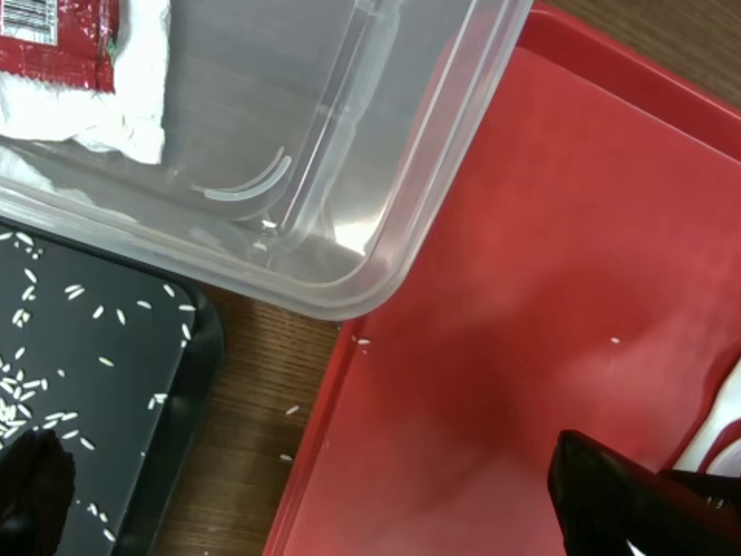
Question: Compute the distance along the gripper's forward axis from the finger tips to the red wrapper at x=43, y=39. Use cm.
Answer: 12.1 centimeters more.

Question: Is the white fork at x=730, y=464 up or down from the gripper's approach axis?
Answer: For pointing at the white fork at x=730, y=464, the required vertical shift in the gripper's frame is down.

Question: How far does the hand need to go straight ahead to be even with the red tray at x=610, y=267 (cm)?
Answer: 17.0 centimeters in the pointing direction.

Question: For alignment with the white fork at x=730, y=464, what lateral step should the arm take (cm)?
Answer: 25.4 centimeters right to line up with the white fork at x=730, y=464.

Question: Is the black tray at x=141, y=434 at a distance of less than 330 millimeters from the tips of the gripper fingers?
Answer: yes

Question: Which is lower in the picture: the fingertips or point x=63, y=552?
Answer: Point x=63, y=552 is lower in the picture.

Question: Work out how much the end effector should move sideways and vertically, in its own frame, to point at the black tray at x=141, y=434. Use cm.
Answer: The sideways and vertical offset from the gripper's axis to the black tray at x=141, y=434 is 7.4 centimeters left and 8.6 centimeters down.

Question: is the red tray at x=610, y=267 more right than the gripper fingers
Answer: yes

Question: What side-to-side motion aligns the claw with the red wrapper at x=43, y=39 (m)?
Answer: It's 0.092 meters left.

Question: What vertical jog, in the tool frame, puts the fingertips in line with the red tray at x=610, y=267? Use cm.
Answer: The gripper's vertical error to the red tray at x=610, y=267, expressed in its own frame, is 3.9 centimeters down.

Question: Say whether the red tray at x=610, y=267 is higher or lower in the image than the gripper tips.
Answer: In the image, the red tray at x=610, y=267 appears higher than the gripper tips.

